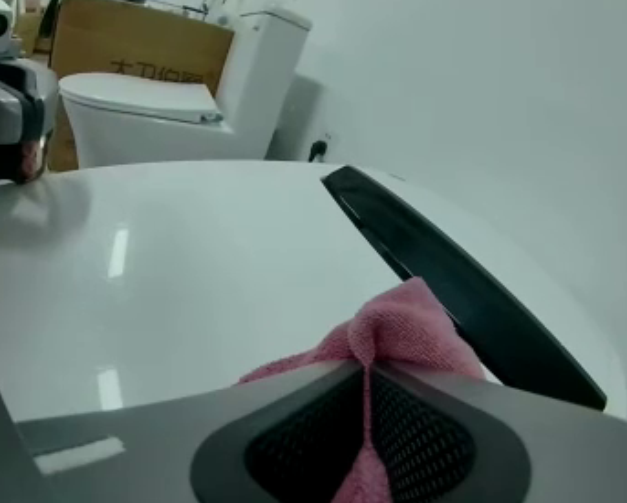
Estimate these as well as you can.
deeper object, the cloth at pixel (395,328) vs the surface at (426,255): The surface at (426,255).
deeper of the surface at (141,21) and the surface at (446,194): The surface at (141,21).
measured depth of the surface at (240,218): 8.2 in.
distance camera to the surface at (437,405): 2.7 in.
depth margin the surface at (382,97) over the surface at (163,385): 16.8 in.
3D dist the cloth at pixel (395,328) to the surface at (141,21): 46.0 in.
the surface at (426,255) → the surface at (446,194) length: 11.8 in.
